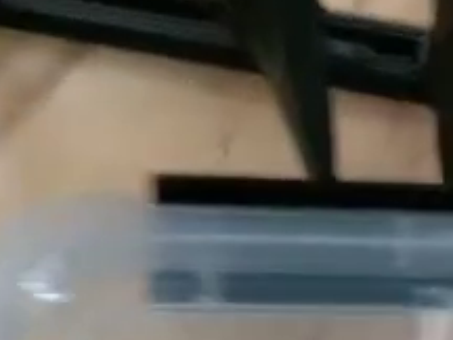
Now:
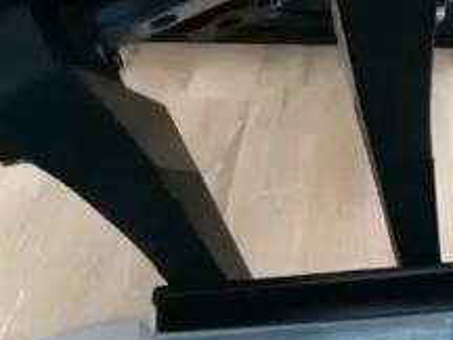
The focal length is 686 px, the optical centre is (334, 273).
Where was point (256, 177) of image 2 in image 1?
out of view
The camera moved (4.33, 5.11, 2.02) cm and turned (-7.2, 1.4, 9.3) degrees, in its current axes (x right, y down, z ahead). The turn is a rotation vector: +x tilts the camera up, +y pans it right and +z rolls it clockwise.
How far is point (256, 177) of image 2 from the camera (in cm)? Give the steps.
In image 1: out of view, so can't triangulate
Depth by eye ≈ 29.7 cm
